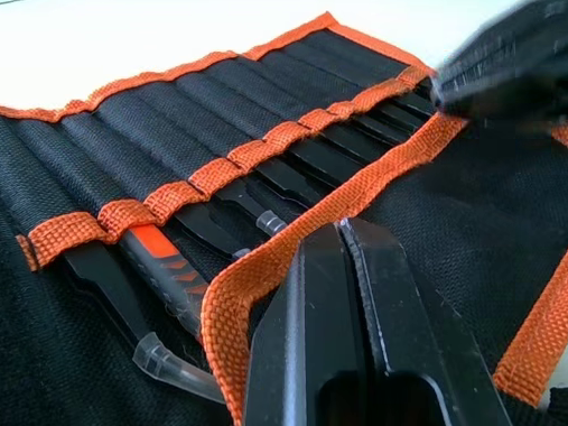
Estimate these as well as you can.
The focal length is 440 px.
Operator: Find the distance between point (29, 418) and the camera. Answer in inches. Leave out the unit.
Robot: 3.1
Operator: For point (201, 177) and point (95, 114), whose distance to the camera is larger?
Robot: point (95, 114)
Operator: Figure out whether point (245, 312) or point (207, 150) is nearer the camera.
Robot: point (245, 312)
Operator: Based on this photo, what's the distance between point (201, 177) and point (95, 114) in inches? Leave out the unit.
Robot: 2.2
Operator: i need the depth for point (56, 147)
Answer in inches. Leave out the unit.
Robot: 5.4
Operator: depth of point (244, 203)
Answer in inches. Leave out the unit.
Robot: 4.9
